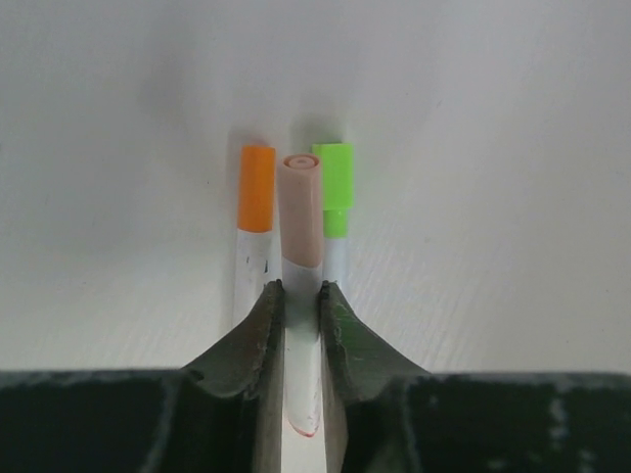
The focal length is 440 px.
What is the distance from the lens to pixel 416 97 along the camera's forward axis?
0.172m

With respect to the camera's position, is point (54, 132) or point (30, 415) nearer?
point (30, 415)

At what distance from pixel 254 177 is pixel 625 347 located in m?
0.204

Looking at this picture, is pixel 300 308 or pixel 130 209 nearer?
pixel 300 308

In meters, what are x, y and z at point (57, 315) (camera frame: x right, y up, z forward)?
(-0.094, -0.029, 0.157)

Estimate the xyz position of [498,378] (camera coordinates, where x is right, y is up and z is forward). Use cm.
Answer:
(1.4, -1.1, 3.4)

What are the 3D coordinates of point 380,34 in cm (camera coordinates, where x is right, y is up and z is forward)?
(2.4, 7.6, 16.5)

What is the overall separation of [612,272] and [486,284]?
6.8 cm

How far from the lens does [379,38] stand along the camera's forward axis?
0.165m

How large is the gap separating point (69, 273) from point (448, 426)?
158 mm

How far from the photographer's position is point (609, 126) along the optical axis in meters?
0.195

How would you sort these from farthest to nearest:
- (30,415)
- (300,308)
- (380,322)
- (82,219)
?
(380,322) > (82,219) > (300,308) > (30,415)

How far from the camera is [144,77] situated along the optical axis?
5.88 inches

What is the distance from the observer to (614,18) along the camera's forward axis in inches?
7.30

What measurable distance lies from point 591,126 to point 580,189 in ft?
0.091

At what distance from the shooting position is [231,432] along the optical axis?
50mm

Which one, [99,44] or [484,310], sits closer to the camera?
[99,44]

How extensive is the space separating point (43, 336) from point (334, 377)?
13.2cm

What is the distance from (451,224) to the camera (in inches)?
7.32

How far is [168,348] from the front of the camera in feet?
0.552

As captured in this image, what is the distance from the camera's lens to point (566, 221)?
0.652ft

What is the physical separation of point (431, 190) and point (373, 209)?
0.084 feet

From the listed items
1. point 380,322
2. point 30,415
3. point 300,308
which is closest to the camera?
point 30,415
